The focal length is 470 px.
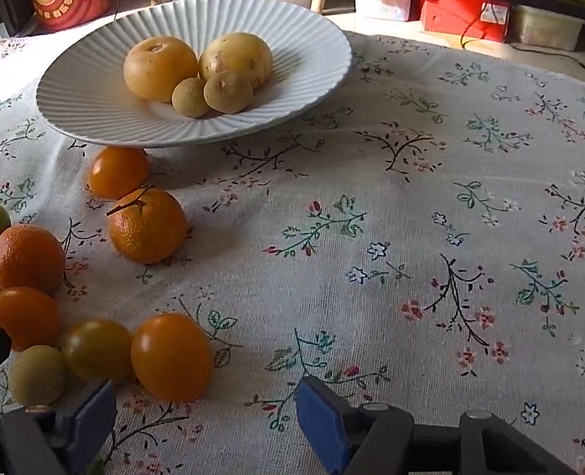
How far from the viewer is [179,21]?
348 millimetres

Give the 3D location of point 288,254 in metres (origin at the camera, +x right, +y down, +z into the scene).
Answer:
(-0.002, 0.008, 0.221)

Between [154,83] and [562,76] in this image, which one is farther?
[562,76]

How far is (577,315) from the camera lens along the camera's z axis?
0.20 meters

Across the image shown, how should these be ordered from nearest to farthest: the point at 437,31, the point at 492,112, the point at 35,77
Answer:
1. the point at 492,112
2. the point at 35,77
3. the point at 437,31

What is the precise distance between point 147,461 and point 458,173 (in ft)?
0.72

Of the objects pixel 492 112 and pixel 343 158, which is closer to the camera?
pixel 343 158

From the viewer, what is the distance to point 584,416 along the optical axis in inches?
6.53

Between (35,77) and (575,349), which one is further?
(35,77)

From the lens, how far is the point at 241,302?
20.7cm

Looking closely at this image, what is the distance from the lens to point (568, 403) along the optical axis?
0.559 ft

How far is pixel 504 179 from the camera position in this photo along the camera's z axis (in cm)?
26.0

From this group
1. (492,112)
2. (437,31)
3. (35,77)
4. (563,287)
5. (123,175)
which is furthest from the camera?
(437,31)

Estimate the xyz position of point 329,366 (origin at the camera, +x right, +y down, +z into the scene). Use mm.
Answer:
(15, 50, 181)

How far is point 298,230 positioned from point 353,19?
107.8cm

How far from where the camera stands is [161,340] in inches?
6.63

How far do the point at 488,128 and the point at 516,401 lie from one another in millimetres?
189

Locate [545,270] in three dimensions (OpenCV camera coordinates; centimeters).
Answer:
(13.1, 1.4, 21.7)

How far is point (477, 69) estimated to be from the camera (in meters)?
0.35

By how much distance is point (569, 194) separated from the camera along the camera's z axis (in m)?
0.25

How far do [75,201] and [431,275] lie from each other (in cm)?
19.7

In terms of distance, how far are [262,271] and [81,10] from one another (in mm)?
1351

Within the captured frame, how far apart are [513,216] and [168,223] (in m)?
0.18
